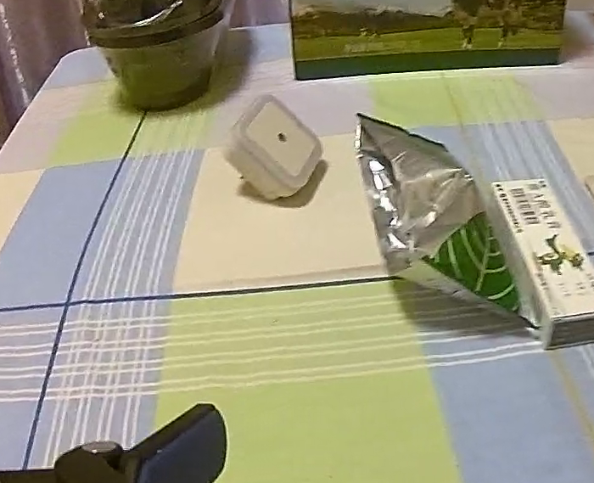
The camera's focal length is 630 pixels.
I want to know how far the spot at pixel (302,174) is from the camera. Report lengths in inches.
17.5 in

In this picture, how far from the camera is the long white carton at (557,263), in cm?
33.7 cm

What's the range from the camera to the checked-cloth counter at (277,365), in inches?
13.3 in

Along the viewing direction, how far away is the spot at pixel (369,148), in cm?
42.7 cm

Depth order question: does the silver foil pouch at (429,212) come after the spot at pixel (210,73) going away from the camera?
No

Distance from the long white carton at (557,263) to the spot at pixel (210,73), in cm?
39.0 cm

